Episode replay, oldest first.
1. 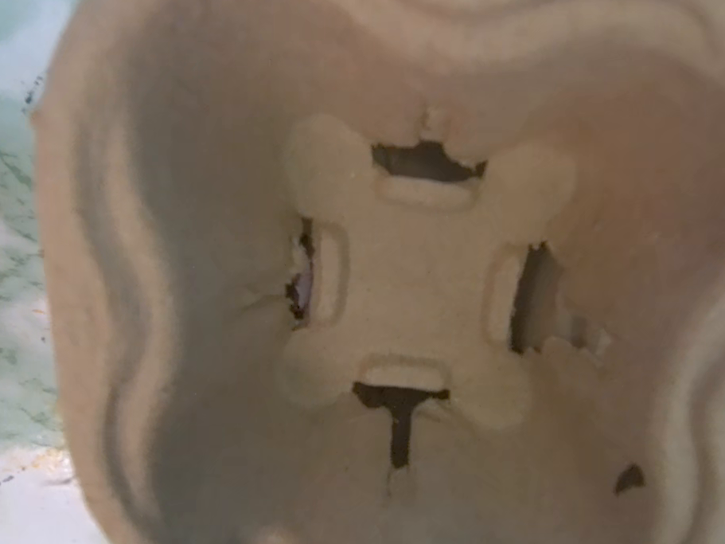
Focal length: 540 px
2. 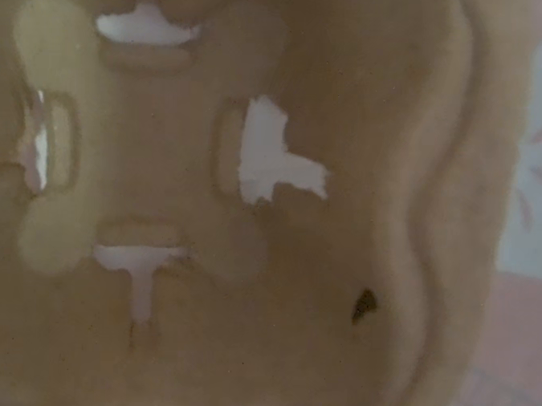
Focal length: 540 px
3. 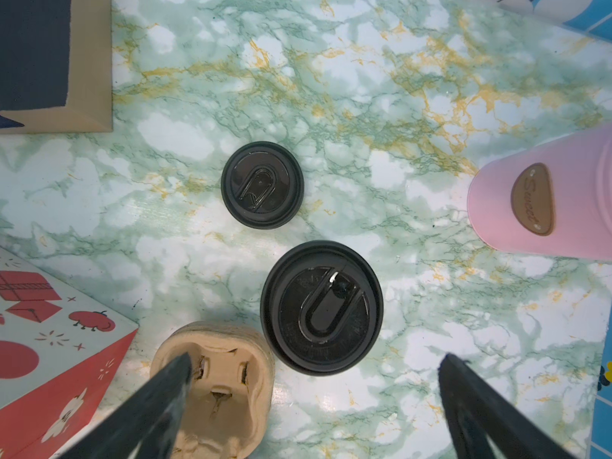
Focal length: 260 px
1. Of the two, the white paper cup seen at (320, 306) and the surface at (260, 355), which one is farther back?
the surface at (260, 355)
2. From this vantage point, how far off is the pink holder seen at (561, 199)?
roughly 7.8 inches
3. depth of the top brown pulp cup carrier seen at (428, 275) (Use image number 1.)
roughly 4.8 inches
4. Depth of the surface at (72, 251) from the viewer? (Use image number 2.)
roughly 4.5 inches
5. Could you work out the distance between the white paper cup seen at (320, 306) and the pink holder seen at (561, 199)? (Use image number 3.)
roughly 8.0 inches
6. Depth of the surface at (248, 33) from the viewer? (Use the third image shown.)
roughly 11.7 inches
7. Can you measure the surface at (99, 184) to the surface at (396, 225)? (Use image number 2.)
roughly 2.4 inches
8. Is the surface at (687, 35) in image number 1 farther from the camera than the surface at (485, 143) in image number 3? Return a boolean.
false
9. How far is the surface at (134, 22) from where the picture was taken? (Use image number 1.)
roughly 2.6 inches
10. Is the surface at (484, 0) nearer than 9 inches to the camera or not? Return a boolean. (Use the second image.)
true
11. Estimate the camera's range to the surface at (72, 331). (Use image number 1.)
roughly 2.9 inches
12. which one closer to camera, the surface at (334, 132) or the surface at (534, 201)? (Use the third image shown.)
the surface at (534, 201)
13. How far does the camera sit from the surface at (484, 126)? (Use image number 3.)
roughly 12.4 inches
